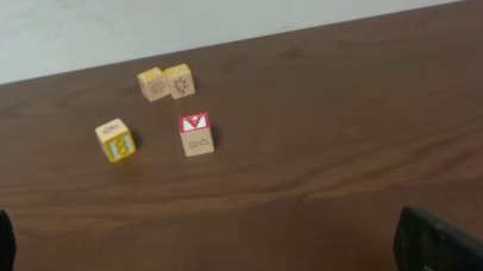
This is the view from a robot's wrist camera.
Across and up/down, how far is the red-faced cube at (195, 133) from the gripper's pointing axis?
left 0.2cm and down 11.3cm

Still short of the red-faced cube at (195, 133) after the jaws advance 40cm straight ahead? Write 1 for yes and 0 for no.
0

